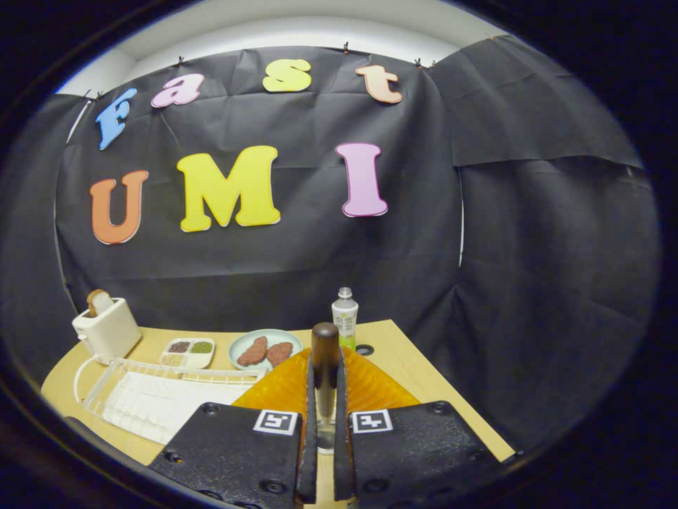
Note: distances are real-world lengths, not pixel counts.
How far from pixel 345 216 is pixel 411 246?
281 millimetres

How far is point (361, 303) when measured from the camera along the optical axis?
816mm

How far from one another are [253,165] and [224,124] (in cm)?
22.6

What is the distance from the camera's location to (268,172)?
26.32 inches

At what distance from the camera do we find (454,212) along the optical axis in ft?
2.772

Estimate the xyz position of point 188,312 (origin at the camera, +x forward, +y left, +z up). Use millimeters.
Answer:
(662, 536, -235)

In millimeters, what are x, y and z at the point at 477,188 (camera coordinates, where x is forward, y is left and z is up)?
(738, -546, 300)

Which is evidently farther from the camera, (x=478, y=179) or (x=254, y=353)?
(x=478, y=179)

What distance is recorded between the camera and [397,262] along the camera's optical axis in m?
0.821

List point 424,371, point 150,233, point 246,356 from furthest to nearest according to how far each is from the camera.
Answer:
point 150,233 → point 246,356 → point 424,371

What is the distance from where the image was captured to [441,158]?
2.619ft

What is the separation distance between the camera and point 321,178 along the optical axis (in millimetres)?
713

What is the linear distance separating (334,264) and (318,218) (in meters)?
0.186

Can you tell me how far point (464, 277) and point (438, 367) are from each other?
0.537m

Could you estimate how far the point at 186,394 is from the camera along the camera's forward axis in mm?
311

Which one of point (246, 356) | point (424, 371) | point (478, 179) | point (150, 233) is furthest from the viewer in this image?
point (478, 179)

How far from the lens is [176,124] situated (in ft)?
1.702

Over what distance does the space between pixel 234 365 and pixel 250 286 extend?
31.4 centimetres

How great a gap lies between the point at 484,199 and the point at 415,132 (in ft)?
1.339

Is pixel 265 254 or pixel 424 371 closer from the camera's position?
pixel 424 371

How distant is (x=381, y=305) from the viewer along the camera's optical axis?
83.5 centimetres

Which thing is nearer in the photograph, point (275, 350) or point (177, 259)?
point (275, 350)

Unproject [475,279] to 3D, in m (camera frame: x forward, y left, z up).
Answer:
(0.783, -0.546, -0.109)
